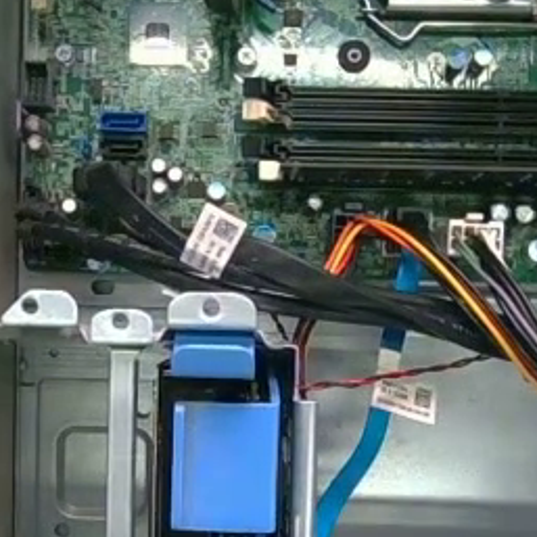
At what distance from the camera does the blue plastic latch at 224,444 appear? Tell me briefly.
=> From the lens, the blue plastic latch at 224,444 is about 16.6 centimetres away.
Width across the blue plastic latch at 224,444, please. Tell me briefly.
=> The span of the blue plastic latch at 224,444 from edge to edge is 2.1 centimetres.
